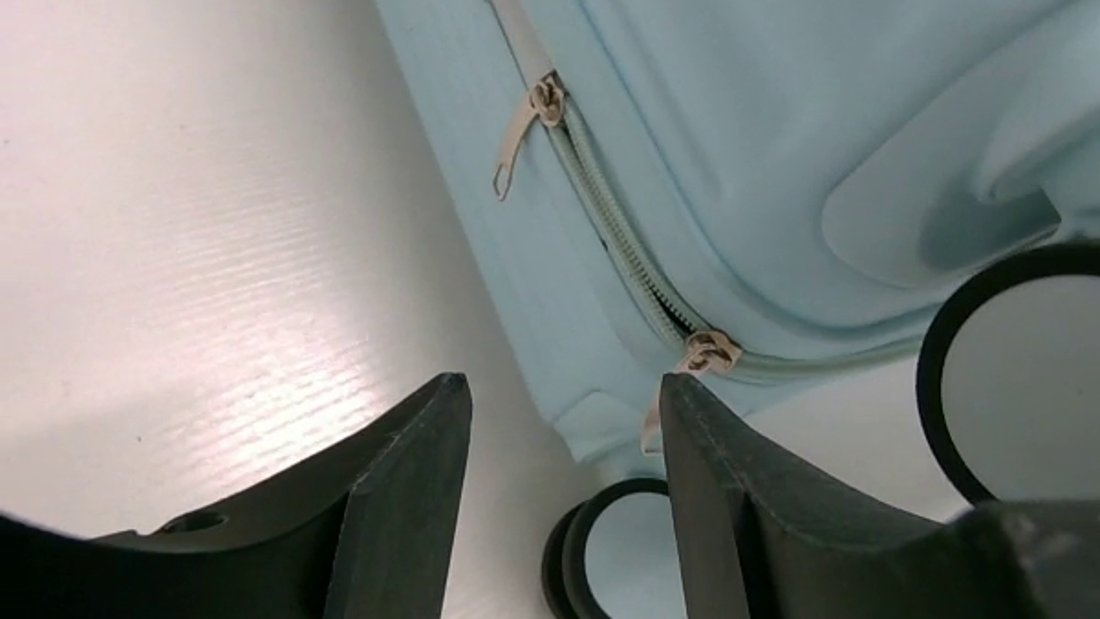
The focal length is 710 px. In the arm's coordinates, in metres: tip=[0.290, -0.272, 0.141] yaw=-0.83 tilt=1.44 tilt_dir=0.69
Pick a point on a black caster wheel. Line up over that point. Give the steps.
Black caster wheel: at (623, 561)
Spot straight below the gripper: (422, 521)
Error right in the picture ≈ 0.071 m
Error up in the picture ≈ -0.011 m
Picture right, in the arm's axes = (cos(yaw), sin(yaw)) = (cos(-0.83), sin(-0.83)) = (0.675, -0.738)
Picture up, in the arm's axes = (-sin(yaw), cos(yaw)) = (0.738, 0.675)
Move = error right · picture right + error up · picture up = 0.071 · (0.675, -0.738) + (-0.011) · (0.738, 0.675) = (0.040, -0.060) m
New position = tip + move = (0.290, -0.272) + (0.040, -0.060) = (0.330, -0.332) m
Length of the move = √(0.040² + (-0.060)²) = 0.072 m
Lined up already (within 0.02 m)? 0.072 ≥ 0.02, so no
